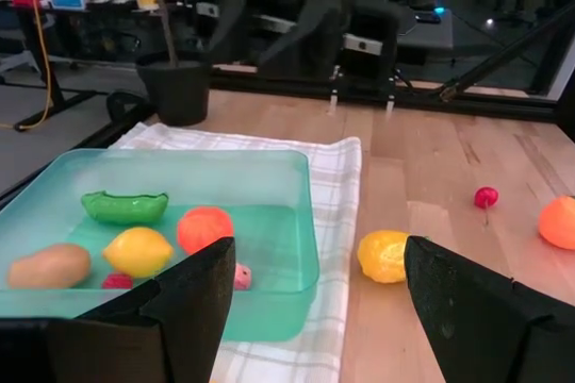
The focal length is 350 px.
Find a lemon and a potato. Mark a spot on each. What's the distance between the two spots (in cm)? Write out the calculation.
Lemon: pixel (138, 252), depth ≈ 28.3 cm
Potato: pixel (48, 267), depth ≈ 26.2 cm
Difference across the image ≈ 6.1 cm
Depth difference = 28.3 − 26.2 = 2.1 cm
Distance = √(difference across the image² + depth difference²) = √(6.1² + 2.1²) = 6.5 cm
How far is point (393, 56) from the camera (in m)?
0.27
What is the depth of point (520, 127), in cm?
59.8
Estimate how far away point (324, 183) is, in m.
0.43
